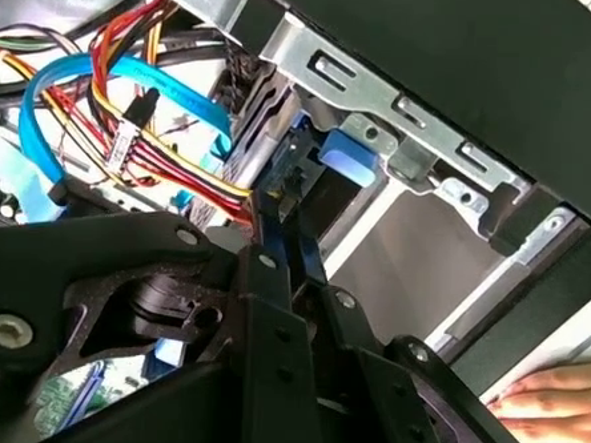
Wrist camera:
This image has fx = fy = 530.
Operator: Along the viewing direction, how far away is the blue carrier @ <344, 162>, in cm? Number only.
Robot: 15.1
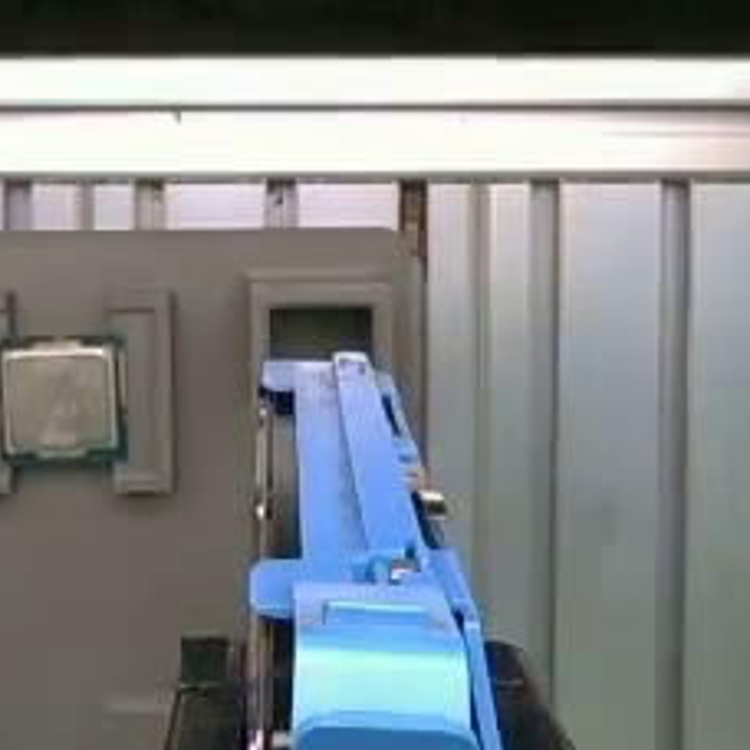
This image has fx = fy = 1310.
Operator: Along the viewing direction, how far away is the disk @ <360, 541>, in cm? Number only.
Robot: 16.2
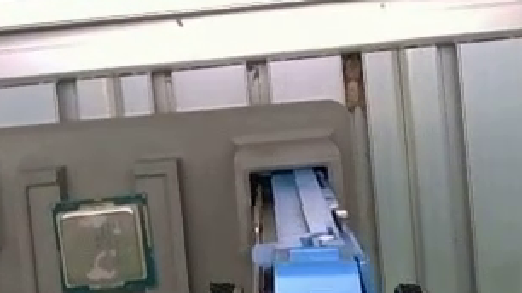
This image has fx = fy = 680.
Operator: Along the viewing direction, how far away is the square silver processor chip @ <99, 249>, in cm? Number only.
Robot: 26.3
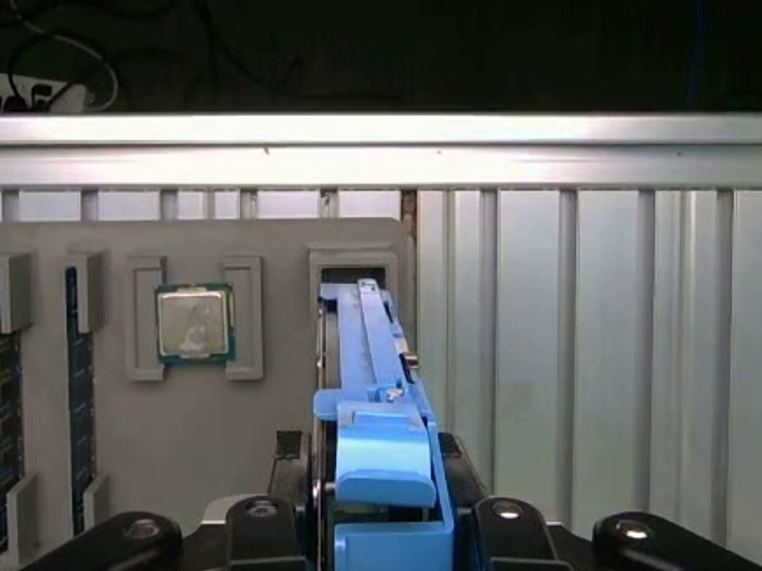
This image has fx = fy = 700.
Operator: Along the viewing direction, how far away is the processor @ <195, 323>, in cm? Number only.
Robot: 32.7
